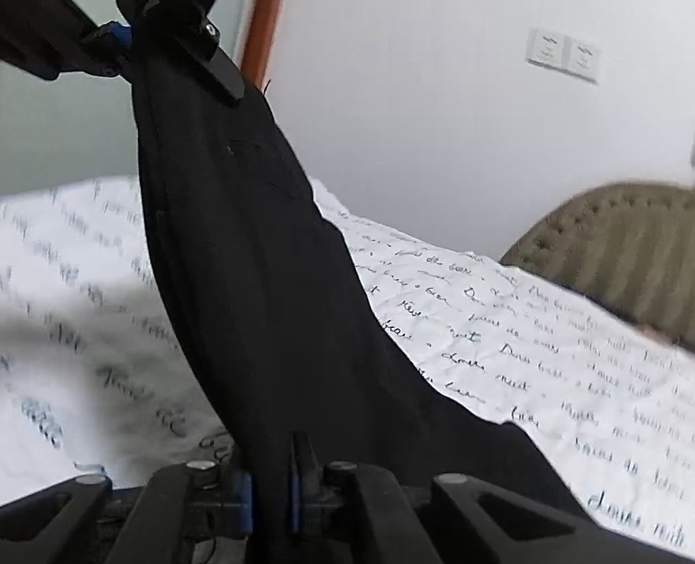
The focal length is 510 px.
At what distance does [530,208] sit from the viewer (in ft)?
3.689

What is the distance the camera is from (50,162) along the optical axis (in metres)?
0.835

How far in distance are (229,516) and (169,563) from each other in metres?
0.034

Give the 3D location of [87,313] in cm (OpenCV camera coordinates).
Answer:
(-19.1, 2.1, 34.0)

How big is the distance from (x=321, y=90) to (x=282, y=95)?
0.115 meters

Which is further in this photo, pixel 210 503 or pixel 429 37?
pixel 429 37

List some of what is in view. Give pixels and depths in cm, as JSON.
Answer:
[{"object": "bedsheet", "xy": [19, 309], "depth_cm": 31.3}]

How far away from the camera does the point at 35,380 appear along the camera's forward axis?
24.8cm

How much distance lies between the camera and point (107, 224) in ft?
1.639

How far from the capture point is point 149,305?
1.259 ft

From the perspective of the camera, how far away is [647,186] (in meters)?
0.992

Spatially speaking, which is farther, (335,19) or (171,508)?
(335,19)

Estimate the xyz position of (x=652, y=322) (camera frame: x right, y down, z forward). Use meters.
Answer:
(0.708, 0.075, 1.016)

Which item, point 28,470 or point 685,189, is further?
point 685,189

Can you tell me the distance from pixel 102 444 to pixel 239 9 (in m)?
1.279

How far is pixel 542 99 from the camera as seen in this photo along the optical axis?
1071 mm

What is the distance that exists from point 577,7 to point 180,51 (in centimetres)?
117.8

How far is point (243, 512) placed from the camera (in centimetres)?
9.1
